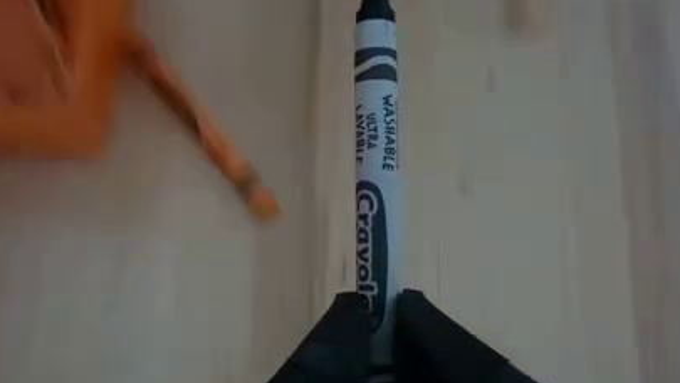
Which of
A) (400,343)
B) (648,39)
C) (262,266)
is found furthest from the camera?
(648,39)

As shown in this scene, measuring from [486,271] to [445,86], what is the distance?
0.070m

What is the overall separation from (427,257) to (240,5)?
11.6cm

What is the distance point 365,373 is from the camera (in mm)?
80

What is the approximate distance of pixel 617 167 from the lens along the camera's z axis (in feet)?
0.670

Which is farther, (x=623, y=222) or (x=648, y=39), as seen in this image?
(x=648, y=39)

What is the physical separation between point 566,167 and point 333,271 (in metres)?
0.094

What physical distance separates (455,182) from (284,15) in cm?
8.9

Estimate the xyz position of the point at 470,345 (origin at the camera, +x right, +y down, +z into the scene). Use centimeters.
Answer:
(1.9, 2.3, 8.0)

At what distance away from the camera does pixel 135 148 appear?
0.612 ft

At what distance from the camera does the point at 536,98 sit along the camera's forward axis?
209 mm

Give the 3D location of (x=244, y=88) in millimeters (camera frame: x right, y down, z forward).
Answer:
(-35, -37, 198)

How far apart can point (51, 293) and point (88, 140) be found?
0.052 m

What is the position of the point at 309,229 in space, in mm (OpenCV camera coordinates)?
(-10, 13, 185)

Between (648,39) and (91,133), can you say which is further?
(648,39)

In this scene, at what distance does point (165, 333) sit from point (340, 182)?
0.076m

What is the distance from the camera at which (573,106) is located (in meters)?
0.210

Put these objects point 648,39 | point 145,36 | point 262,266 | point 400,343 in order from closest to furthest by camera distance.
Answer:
point 400,343 < point 262,266 < point 145,36 < point 648,39

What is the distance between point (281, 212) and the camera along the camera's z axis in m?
0.185

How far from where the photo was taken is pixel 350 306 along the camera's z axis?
0.096 m

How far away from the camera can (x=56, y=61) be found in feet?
0.612

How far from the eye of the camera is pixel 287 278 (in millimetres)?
179
